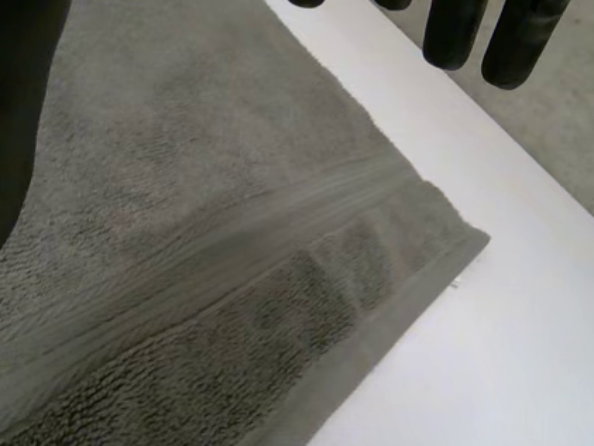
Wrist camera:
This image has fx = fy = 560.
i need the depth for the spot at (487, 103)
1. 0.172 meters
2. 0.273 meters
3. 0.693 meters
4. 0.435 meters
3
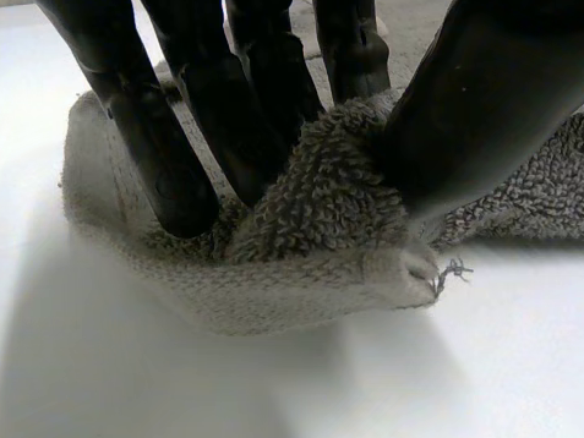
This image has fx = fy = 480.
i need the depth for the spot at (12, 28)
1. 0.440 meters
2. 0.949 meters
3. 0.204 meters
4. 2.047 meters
1
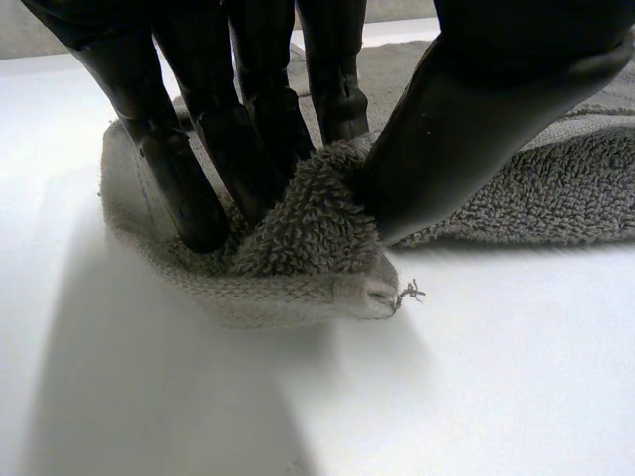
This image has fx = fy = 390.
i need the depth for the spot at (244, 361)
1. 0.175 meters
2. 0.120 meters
2
